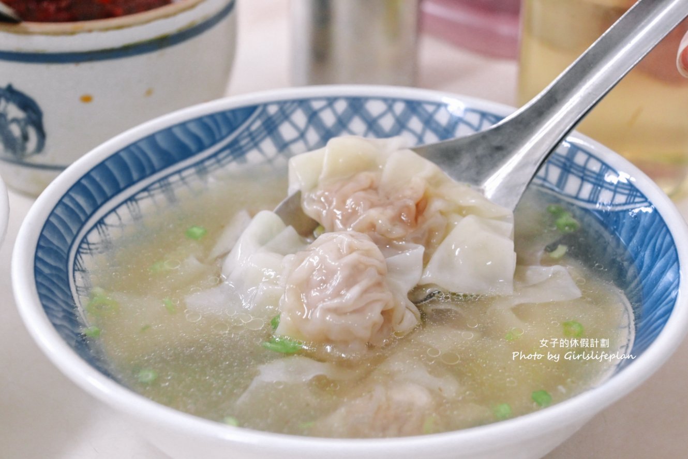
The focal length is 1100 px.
Report the depth value at the chopped green onion at <283, 344>. Don't use digits. eleven inches
What distance separates the point at <19, 375> from the camera? Don't use digits. eleven inches
depth check: the point at <267, 378> beyond the point at <479, 112>? no
At what distance from the camera does the wonton soup at <356, 302> appear? Don't use digits. ten inches
